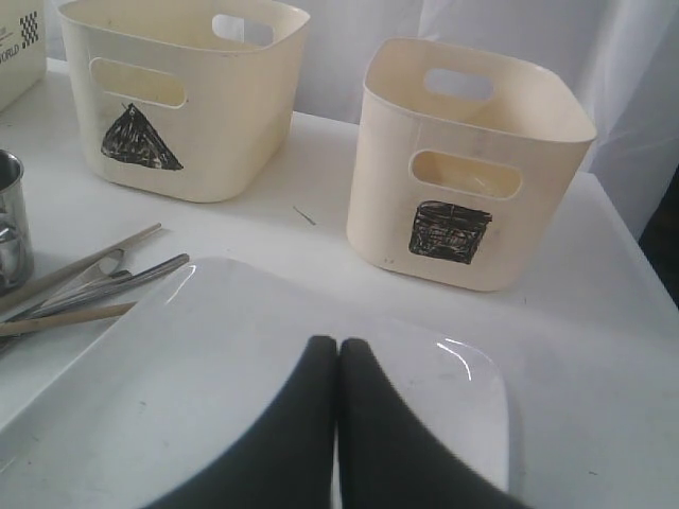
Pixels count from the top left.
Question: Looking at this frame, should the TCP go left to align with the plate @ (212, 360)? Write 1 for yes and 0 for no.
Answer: 1

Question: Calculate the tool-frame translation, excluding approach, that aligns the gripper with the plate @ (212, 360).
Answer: left 3.2 in and down 5.1 in

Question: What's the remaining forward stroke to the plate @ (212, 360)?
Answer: 7.9 in

